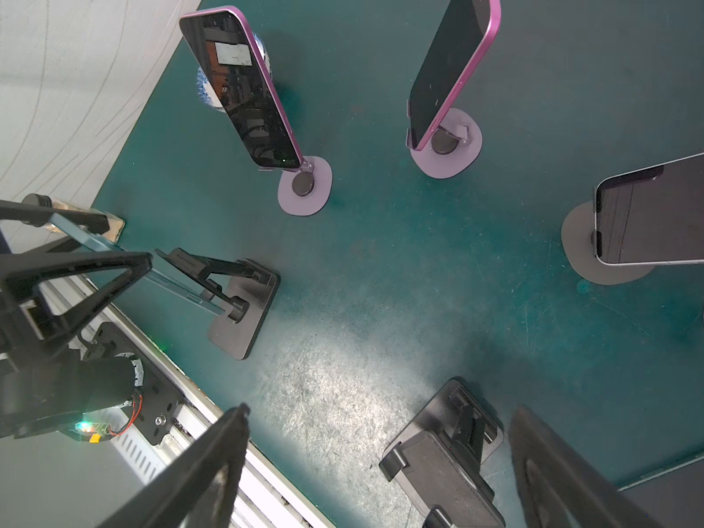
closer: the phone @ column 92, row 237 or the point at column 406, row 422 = phone @ column 92, row 237
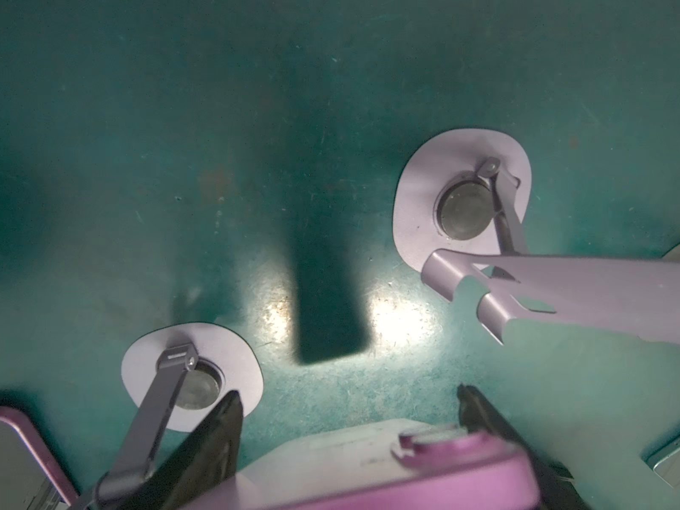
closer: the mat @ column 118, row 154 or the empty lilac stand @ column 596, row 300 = empty lilac stand
